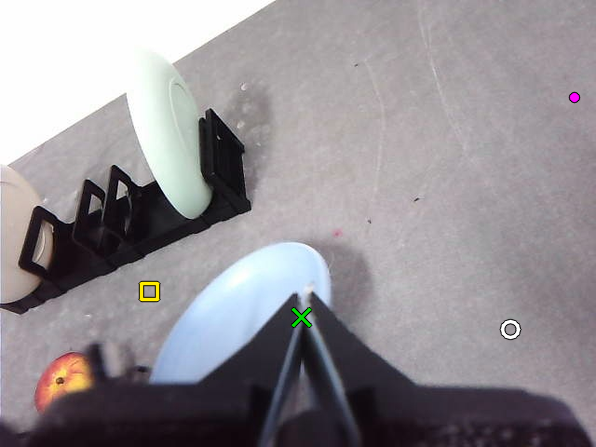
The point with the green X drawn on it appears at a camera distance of 11 cm.
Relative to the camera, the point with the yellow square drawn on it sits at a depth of 53 cm.
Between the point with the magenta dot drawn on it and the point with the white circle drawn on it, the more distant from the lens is the point with the magenta dot drawn on it.
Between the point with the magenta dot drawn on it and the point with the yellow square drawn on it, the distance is 51 cm.
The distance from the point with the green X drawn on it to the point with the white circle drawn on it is 28 cm.
